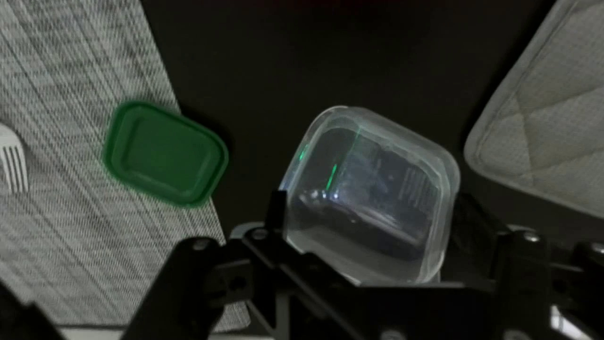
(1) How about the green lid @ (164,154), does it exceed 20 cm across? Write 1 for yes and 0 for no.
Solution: 0
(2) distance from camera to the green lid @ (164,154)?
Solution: 28.3 cm
